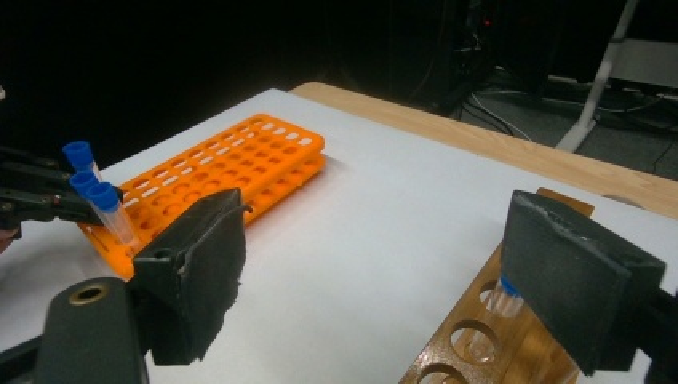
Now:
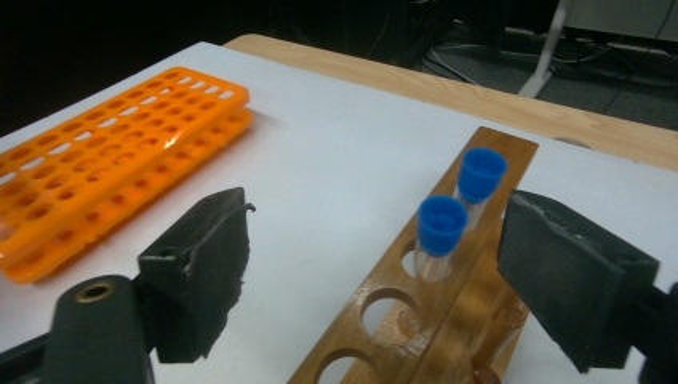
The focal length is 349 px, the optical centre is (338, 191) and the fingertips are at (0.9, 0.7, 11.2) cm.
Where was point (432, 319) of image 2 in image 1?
[506, 351]
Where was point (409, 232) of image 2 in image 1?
[485, 275]
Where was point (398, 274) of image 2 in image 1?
[479, 308]
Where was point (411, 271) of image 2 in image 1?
[488, 306]
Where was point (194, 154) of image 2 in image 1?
[276, 191]
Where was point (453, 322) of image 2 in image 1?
[517, 358]
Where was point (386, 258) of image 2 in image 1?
[465, 296]
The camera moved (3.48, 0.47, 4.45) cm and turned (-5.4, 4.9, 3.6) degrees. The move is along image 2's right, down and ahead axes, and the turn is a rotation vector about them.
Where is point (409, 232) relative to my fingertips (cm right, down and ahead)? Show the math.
In image 1: (485, 275)
Lens distortion: small
With the camera's turn undone = (485, 275) rotated by (5.4, -4.9, -3.6) degrees = (453, 231)
Disparity in x = 453 - 409 = 44 px
Pixels from centre = 453 - 338 = 115 px
Depth = (focal length · move right - pixels from centre · move ahead) / disparity = (349 · 3.48 - 115 · 4.45) / 44 = (1214.52 - 511.75) / 44 = 702.77 / 44 = 16.0 cm
Right of the camera = (x - centre x) · depth / focal length = (409 - 338) · 16.0 / 349 = 3.3 cm
Down from the camera = (y - centre y) · depth / focal length = (232 - 191) · 16.0 / 349 = 1.9 cm
Offset = (right, down, depth) - fingertips = (3.3, 1.9, 16.0) - (0.9, 0.7, 11.2) = (2.4, 1.2, 4.8) cm
Between the fingers? no
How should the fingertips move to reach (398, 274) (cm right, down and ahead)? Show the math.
In image 1: (479, 308)
Lens distortion: small
With the camera's turn undone = (479, 308) rotated by (5.4, -4.9, -3.6) degrees = (448, 262)
Disparity in x = 448 - 398 = 50 px
Pixels from centre = 448 - 338 = 110 px
Depth = (focal length · move right - pixels from centre · move ahead) / disparity = (349 · 3.48 - 110 · 4.45) / 50 = (1214.52 - 489.5) / 50 = 725.02 / 50 = 14.5 cm
Right of the camera = (x - centre x) · depth / focal length = (398 - 338) · 14.5 / 349 = 2.5 cm
Down from the camera = (y - centre y) · depth / focal length = (274 - 191) · 14.5 / 349 = 3.4 cm
Offset = (right, down, depth) - fingertips = (2.5, 3.4, 14.5) - (0.9, 0.7, 11.2) = (1.6, 2.7, 3.3) cm
Between the fingers? no
